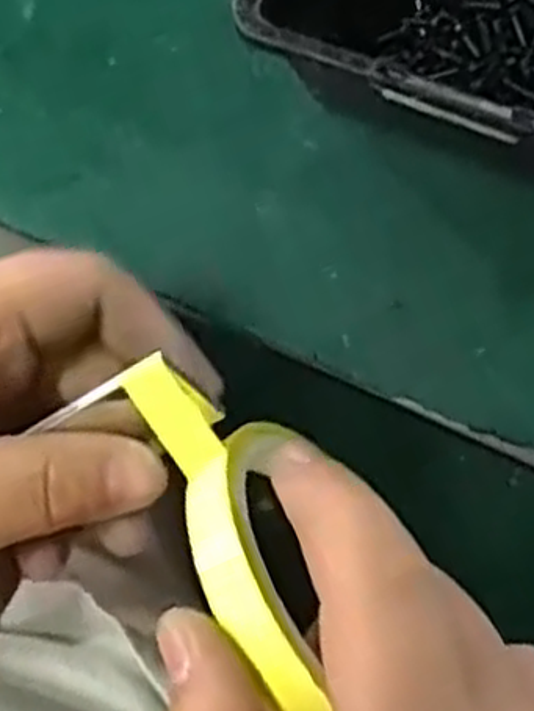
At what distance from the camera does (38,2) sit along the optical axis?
0.326 m

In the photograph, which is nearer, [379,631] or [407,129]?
[379,631]

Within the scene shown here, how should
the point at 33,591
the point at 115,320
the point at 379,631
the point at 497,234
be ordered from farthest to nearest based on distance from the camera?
the point at 33,591, the point at 497,234, the point at 115,320, the point at 379,631

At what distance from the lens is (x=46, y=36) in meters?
0.323

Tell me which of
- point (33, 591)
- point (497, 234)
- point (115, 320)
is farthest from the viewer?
point (33, 591)

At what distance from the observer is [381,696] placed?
0.185 meters

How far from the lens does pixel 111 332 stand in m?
0.267

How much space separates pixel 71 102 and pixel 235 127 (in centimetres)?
5.1

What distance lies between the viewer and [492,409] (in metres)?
0.291

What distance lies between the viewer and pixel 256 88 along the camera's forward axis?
311 millimetres

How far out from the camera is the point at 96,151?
0.313m

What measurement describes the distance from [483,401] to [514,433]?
1.2 cm

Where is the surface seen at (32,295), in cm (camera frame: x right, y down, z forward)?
(-5.4, -1.4, 24.7)

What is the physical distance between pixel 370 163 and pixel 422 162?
0.015 meters

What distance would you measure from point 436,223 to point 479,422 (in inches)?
2.32

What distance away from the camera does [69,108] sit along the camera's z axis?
12.45 inches

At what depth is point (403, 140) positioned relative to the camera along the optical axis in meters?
0.308

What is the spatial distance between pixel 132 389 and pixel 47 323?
0.094 ft

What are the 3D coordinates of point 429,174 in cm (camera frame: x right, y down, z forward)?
(4.8, -5.3, 30.6)

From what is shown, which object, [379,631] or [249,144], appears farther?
[249,144]

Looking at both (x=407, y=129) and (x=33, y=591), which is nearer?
(x=407, y=129)

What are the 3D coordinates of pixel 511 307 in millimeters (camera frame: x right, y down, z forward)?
(69, -14, 296)

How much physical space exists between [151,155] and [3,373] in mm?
93
